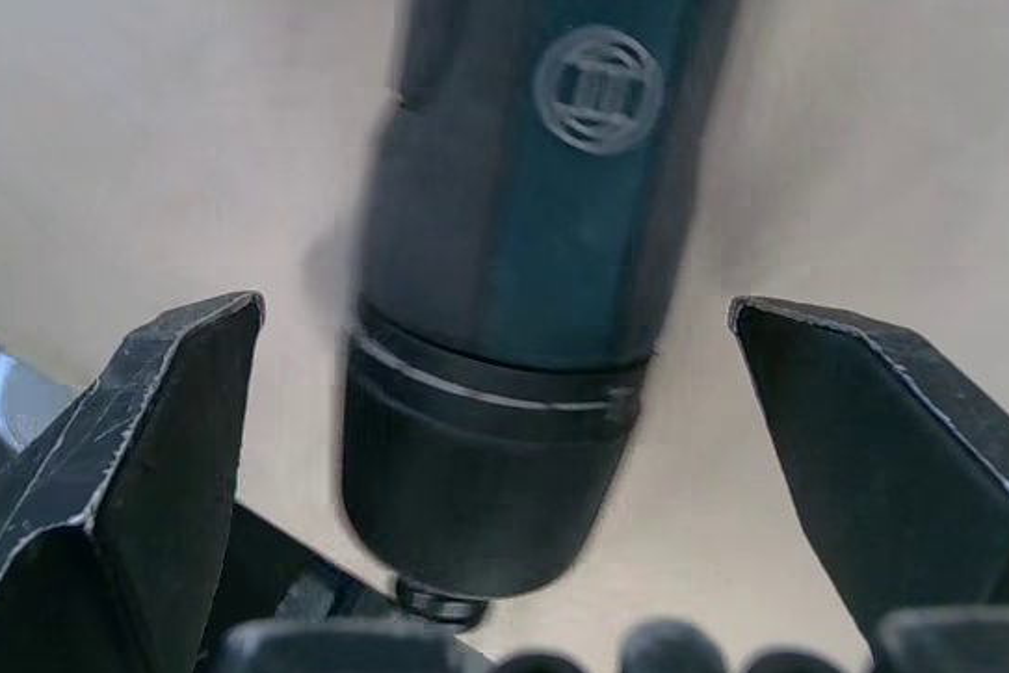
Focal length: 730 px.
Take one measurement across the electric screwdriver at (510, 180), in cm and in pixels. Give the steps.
Real span ≈ 3.7 cm
Opposite edges: (379, 149), (686, 223)
Apparent span = √((686 − 379)² + (223 − 149)²) = 316 px
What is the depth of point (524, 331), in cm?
8.2
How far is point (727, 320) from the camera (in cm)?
10.4
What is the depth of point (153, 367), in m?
0.073
